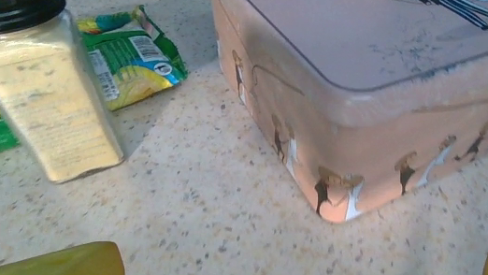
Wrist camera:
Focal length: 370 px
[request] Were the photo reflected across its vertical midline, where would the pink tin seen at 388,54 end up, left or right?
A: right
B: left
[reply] B
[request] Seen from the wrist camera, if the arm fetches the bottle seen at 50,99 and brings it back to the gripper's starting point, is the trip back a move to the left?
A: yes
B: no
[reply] B
